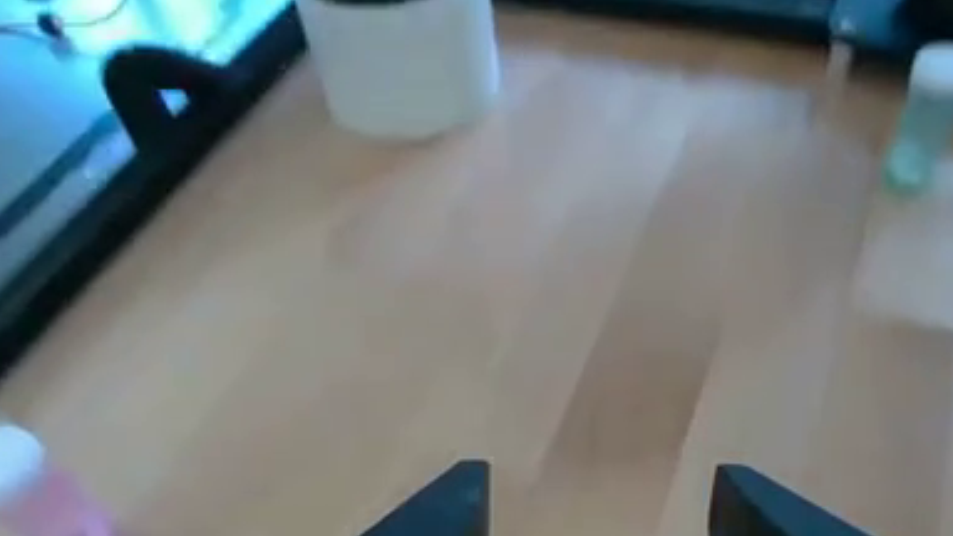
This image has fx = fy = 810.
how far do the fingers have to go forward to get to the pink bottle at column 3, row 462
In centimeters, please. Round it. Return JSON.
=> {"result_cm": 13}
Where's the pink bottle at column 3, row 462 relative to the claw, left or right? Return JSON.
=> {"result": "left"}
